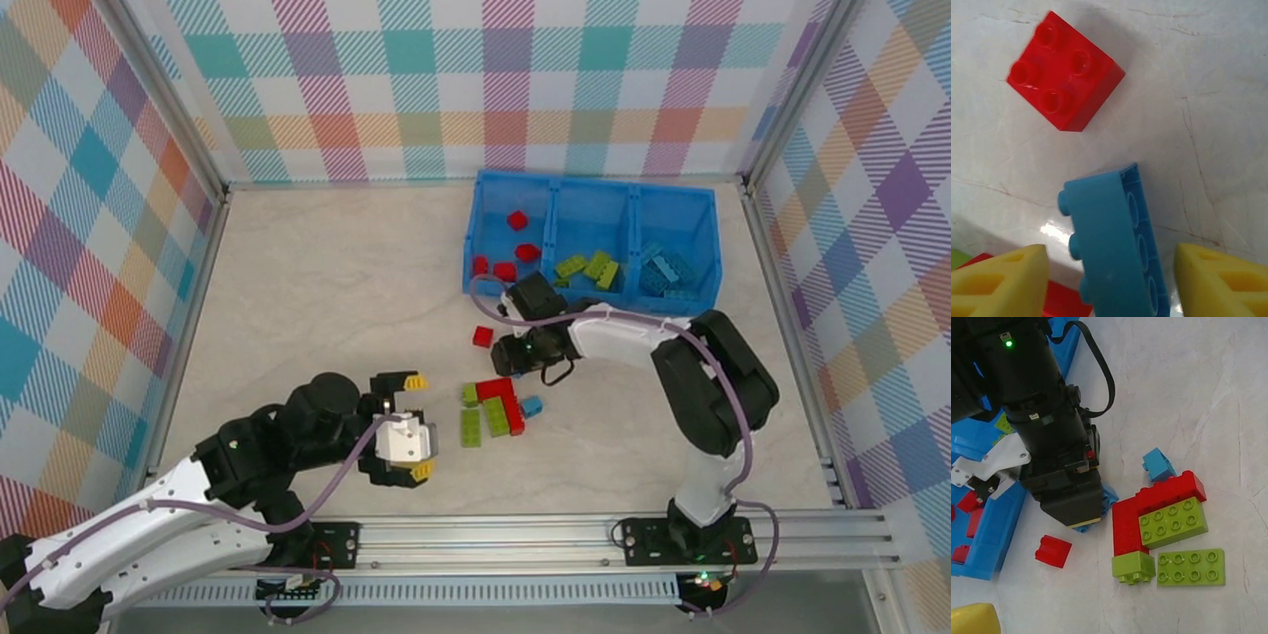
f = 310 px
Euclidean distance to the tray at <981, 549> from fingertips (cm)	35.1
